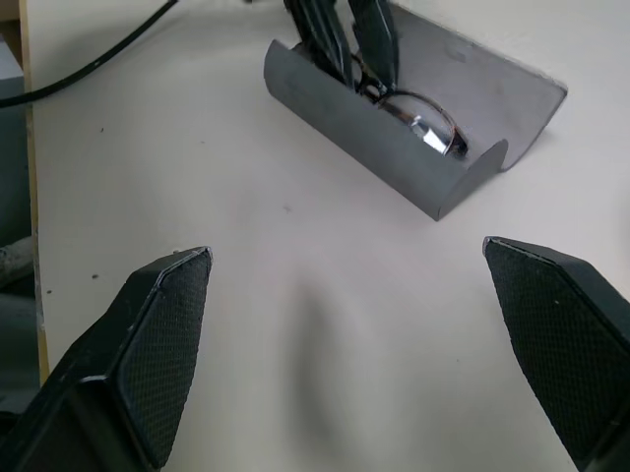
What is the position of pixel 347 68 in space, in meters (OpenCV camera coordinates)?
(0.021, -0.097, 0.226)

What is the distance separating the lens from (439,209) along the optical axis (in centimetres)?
19.9

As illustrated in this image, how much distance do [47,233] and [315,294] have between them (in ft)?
0.450

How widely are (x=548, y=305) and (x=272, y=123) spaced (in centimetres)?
21.0

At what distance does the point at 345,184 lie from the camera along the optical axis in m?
0.220

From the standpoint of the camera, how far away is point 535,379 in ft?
0.257

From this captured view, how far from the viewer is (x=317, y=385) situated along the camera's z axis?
0.151 meters

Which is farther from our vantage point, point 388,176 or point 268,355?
point 388,176

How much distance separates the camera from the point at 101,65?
28.0 cm

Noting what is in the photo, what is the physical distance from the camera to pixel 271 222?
0.652 ft

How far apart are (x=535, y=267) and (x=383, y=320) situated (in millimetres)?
96

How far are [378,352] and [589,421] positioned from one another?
9.9 cm

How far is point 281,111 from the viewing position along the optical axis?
25.9 cm

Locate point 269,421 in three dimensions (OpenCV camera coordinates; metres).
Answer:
(-0.015, 0.069, 0.141)

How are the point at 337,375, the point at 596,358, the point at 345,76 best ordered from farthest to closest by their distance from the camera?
the point at 345,76, the point at 337,375, the point at 596,358

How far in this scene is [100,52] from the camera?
0.954 feet

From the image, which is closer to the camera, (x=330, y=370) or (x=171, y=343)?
(x=171, y=343)

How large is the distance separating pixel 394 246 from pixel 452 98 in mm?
114

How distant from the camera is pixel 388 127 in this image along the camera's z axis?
8.07 inches

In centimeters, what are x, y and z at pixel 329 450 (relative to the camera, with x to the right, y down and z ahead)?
(0.6, 7.7, 13.6)

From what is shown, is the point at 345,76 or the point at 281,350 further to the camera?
the point at 345,76

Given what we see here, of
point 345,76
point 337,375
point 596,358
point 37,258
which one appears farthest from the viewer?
point 345,76

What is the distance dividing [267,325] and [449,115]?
17.3cm
